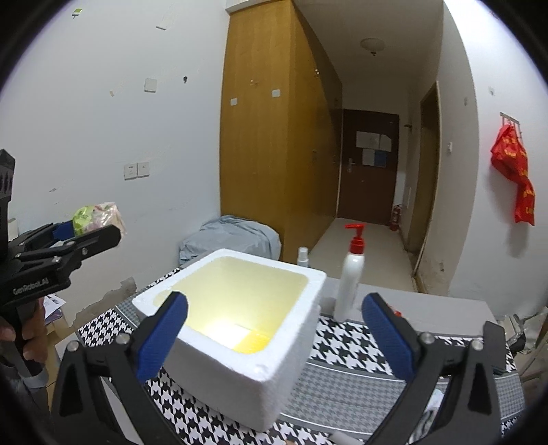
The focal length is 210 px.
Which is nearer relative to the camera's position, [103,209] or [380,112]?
[103,209]

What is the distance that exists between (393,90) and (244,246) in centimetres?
373.1

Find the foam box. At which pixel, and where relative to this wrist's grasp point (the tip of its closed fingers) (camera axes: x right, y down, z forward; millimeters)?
(274, 359), offset (-1, 60, 10)

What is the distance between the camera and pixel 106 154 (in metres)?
0.763

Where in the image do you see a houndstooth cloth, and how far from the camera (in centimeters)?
[346,349], 31.7 centimeters

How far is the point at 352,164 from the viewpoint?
3452mm

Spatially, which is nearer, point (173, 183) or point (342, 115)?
point (173, 183)

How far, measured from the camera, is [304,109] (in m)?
1.533

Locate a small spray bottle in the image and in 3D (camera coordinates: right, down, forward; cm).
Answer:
(303,257), at (5.9, 4.9, 42.1)

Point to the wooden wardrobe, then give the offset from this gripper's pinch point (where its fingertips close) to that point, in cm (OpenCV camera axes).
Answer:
(271, 137), offset (-2.4, -71.0, 124.3)

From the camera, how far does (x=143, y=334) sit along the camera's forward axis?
68mm

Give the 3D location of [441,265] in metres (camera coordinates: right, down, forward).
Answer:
(1.287, 0.253, 1.226)

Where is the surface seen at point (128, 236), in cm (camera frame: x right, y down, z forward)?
(-83.8, 1.7, 100.1)

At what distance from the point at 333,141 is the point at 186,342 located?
121.44 inches

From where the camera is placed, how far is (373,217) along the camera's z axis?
11.719 ft

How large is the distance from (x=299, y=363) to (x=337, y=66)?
3.517 meters

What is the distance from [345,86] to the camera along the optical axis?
2999mm

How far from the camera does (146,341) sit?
6.5 centimetres

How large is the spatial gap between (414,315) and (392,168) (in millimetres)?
3532

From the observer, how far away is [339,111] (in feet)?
9.712

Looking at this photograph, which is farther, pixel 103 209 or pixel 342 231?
pixel 342 231
